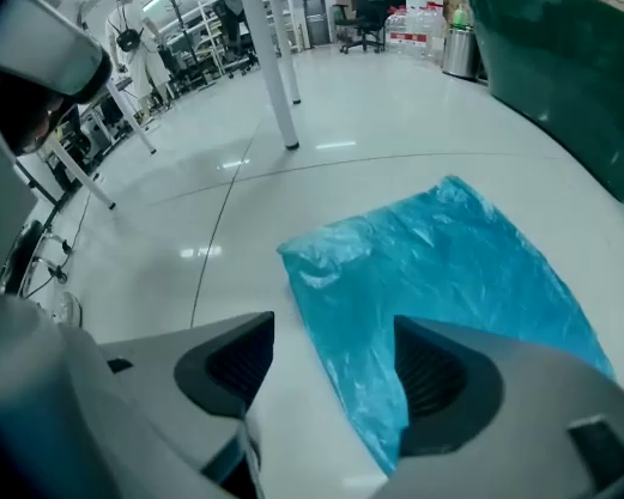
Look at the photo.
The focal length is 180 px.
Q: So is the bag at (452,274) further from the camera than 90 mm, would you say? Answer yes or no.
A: Yes
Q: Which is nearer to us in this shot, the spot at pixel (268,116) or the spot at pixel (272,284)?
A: The spot at pixel (272,284) sits closer.
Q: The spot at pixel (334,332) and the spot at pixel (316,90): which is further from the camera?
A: Looks like the spot at pixel (316,90).
